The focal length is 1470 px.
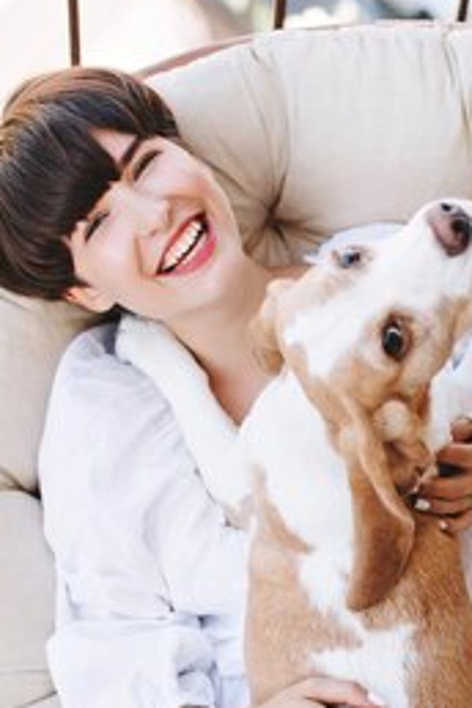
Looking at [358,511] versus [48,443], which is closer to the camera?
[358,511]

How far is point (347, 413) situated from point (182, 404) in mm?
424

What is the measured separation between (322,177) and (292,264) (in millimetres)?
128

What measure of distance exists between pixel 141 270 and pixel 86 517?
0.29 m

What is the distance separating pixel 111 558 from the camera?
1.68m

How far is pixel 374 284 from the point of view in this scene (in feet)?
4.44

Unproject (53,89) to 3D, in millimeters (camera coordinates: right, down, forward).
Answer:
(-204, -294, 1692)

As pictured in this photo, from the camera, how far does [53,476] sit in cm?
175

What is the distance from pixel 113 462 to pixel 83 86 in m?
0.42

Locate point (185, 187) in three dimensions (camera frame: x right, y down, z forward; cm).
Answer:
(-6, -18, 164)

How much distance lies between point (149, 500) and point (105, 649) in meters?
0.18

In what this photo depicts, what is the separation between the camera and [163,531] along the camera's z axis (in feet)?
5.58

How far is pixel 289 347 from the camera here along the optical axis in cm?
139

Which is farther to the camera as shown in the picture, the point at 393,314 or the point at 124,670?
the point at 124,670

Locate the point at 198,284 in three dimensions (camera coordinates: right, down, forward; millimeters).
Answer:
(-41, -76, 1652)

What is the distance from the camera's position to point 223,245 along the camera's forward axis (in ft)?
5.46

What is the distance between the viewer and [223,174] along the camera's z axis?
1.86 m

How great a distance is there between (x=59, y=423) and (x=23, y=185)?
0.29m

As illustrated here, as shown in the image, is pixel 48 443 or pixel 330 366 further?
pixel 48 443

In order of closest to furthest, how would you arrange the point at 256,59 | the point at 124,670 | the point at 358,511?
1. the point at 358,511
2. the point at 124,670
3. the point at 256,59

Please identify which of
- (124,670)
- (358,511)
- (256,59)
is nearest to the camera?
(358,511)

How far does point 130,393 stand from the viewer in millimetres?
1741

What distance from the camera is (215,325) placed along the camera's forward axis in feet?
5.63
